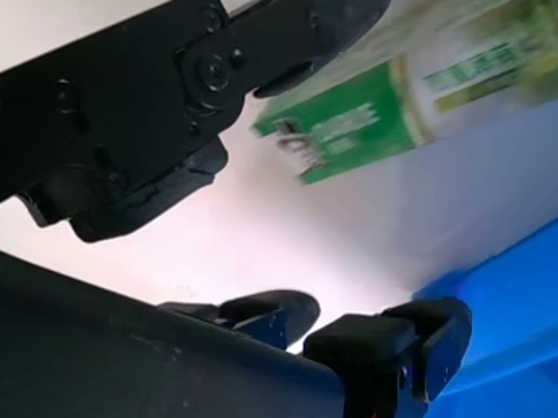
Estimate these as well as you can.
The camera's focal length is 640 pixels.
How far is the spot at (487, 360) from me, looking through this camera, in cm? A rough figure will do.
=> 20 cm
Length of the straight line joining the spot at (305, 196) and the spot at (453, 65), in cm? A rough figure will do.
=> 12 cm
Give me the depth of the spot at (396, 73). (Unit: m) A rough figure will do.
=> 0.20 m
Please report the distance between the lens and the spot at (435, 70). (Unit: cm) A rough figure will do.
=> 19 cm
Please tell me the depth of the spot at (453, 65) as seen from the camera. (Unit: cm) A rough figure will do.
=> 19 cm
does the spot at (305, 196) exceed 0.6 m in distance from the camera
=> no
